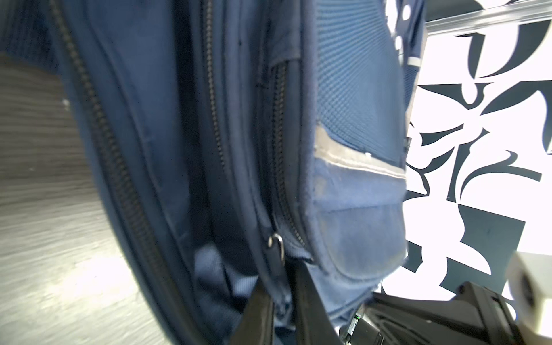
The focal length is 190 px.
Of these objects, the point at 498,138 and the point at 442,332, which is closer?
the point at 442,332

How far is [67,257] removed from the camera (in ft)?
0.31

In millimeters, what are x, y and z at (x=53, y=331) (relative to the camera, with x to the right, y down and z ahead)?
(-114, 77, 96)

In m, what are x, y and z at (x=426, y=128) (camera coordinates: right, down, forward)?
(0.474, -0.112, 0.632)

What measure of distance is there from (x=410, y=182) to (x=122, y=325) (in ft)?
2.54

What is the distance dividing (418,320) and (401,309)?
0.01 m

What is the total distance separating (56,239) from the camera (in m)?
0.09

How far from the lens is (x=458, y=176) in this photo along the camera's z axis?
0.59m

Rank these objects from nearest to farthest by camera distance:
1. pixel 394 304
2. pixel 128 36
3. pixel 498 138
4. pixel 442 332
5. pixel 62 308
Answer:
pixel 128 36, pixel 62 308, pixel 442 332, pixel 394 304, pixel 498 138

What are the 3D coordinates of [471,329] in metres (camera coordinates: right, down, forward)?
(0.131, 0.106, 0.133)

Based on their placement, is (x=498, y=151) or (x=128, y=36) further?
(x=498, y=151)

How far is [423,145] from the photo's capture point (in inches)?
25.22

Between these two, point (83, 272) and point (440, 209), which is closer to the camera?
point (83, 272)

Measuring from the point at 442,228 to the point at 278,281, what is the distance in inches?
30.13

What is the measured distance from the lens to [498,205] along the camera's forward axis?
53.3 centimetres

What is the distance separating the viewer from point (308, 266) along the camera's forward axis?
88mm

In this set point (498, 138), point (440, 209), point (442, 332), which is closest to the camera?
point (442, 332)

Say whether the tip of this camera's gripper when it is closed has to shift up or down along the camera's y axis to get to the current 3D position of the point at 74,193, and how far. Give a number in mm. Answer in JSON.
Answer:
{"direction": "up", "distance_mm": 38}

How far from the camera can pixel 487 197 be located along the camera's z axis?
54.7 cm

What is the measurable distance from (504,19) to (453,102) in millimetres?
205

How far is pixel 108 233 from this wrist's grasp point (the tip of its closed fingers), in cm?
9.6

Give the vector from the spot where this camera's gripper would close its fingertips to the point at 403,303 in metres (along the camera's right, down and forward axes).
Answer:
(0.098, 0.052, 0.060)

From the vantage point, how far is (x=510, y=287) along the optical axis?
0.53 metres

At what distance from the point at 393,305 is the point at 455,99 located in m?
0.67

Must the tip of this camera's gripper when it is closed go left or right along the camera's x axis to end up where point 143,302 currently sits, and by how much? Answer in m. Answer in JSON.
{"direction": "left", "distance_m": 0.088}

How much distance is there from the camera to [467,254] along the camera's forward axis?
1.913 ft

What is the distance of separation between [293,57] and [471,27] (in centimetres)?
79.4
